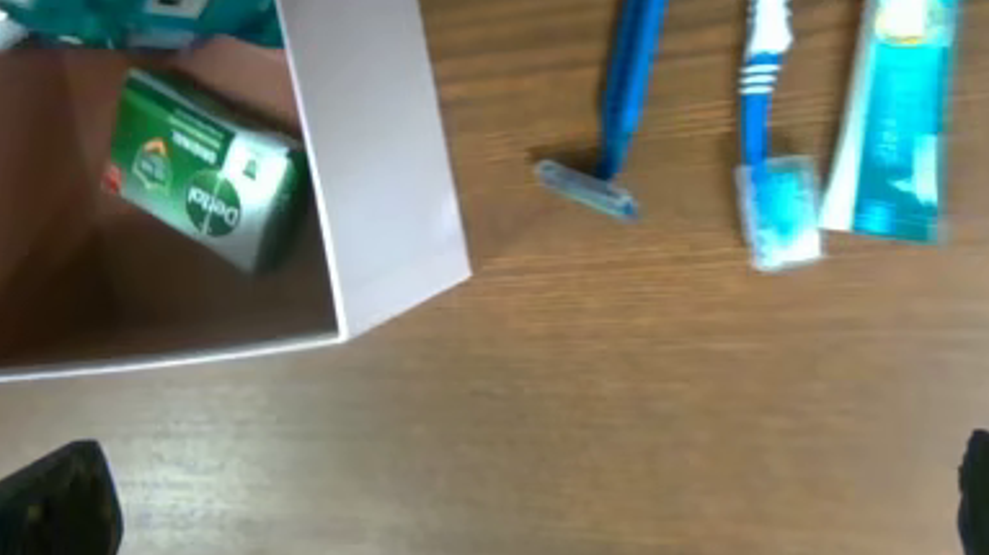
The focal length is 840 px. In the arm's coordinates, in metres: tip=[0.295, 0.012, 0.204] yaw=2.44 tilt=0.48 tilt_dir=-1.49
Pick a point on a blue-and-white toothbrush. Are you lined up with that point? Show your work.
Blue-and-white toothbrush: pixel (773, 179)
Where the gripper would land: (731, 225)
Offset right in the image ≈ 0.014 m
Offset up in the image ≈ 0.019 m
Image right, in the arm's axes = (cos(yaw), sin(yaw)) = (cos(2.44), sin(2.44)) = (-0.764, 0.645)
Image up, in the arm's axes = (-sin(yaw), cos(yaw)) = (-0.645, -0.764)
Move = offset right × image right + offset up × image up = 0.014 × (-0.764, 0.645) + 0.019 × (-0.645, -0.764) = (-0.023, -0.005) m
Target = tip + move = (0.295, 0.012) + (-0.023, -0.005) = (0.272, 0.007) m
Distance to move = √((-0.023)² + (-0.005)²) = 0.024 m
Lined up (within 0.02 m)? 0.024 ≥ 0.02, so no
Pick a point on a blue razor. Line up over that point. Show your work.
Blue razor: pixel (590, 187)
Where the gripper would land: (731, 225)
Offset right in the image ≈ -0.050 m
Offset up in the image ≈ 0.013 m
Image right, in the arm's axes = (cos(yaw), sin(yaw)) = (cos(2.44), sin(2.44)) = (-0.764, 0.645)
Image up, in the arm's axes = (-sin(yaw), cos(yaw)) = (-0.645, -0.764)
Move = offset right × image right + offset up × image up = -0.050 × (-0.764, 0.645) + 0.013 × (-0.645, -0.764) = (0.030, -0.042) m
Target = tip + move = (0.295, 0.012) + (0.030, -0.042) = (0.325, -0.030) m
Distance to move = √(0.030² + (-0.042)²) = 0.052 m
Lined up before the move (within 0.02 m)? 0.052 ≥ 0.02, so no
